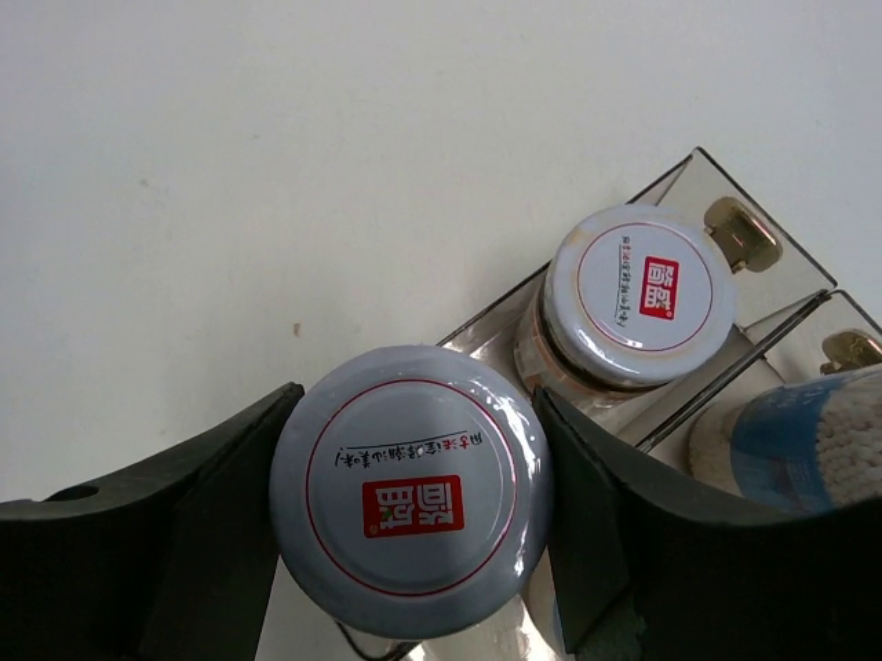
### Teleop here, how wide is the red logo located at x=418, y=506 so I can set the jaws? No need to be exact. Use a full sentence.
The red logo located at x=418, y=506 has a width of 0.01 m.

### What does the red logo located at x=418, y=506 measure lengthwise? No need to be exact. Use a full sentence.
Based on the photo, the length of the red logo located at x=418, y=506 is estimated at 0.02 m.

### If I'm looking through this camera, how far away is the white lid located at x=411, y=475? No need to be exact. Use a full sentence.
From where the picture was taken, the white lid located at x=411, y=475 is about 0.11 m away.

